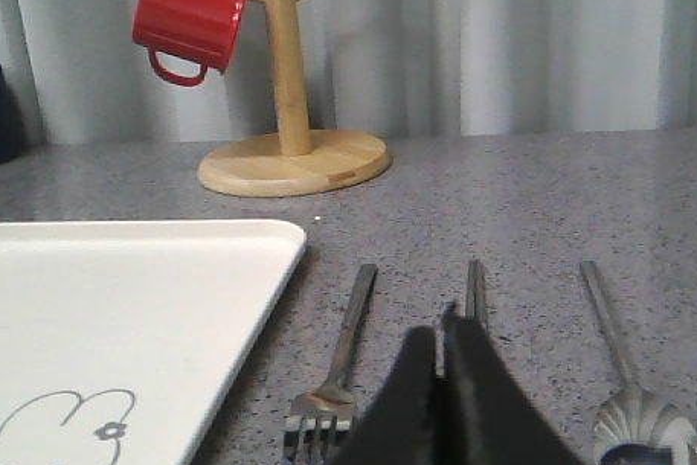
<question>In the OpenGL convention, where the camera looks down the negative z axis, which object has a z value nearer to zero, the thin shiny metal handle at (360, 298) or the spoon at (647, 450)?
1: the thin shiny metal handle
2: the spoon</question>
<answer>2: the spoon</answer>
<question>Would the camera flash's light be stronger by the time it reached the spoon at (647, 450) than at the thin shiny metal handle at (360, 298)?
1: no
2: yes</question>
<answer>2: yes</answer>
